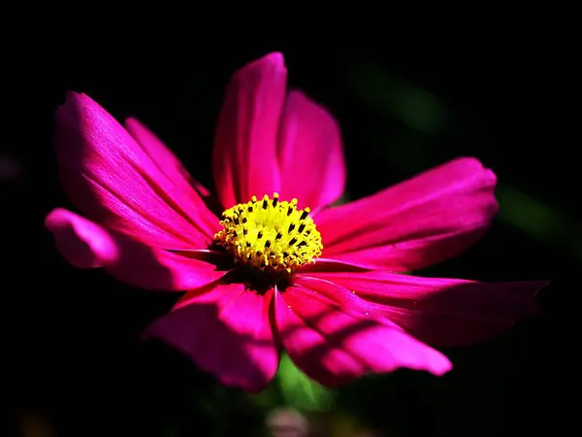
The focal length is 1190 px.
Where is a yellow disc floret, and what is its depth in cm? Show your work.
Position in the image: (270, 235)
Edge pixels: (220, 223), (321, 244)
Span in pixels = sqrt((321 - 220)^2 + (244 - 223)^2) = 103 px
Physical span: about 1.5 cm
Depth = focal length * physical span / span in pixels = 1190 * 1.5 / 103 = 17.3 cm
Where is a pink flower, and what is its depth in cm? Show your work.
Position in the image: (278, 240)
Edge pixels: (61, 174), (534, 310)
Span in pixels = sqrt((534 - 61)^2 + (310 - 174)^2) = 492 px
Physical span: about 7.1 cm
Depth = focal length * physical span / span in pixels = 1190 * 7.1 / 492 = 17.2 cm
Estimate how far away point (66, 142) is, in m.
0.16
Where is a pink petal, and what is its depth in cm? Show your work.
Position in the image: (434, 304)
Edge pixels: (300, 283), (533, 314)
Span in pixels = sqrt((533 - 300)^2 + (314 - 283)^2) = 235 px
Physical span: about 3.3 cm
Depth = focal length * physical span / span in pixels = 1190 * 3.3 / 235 = 16.7 cm
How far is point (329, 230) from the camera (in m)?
0.19
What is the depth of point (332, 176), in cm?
20.0
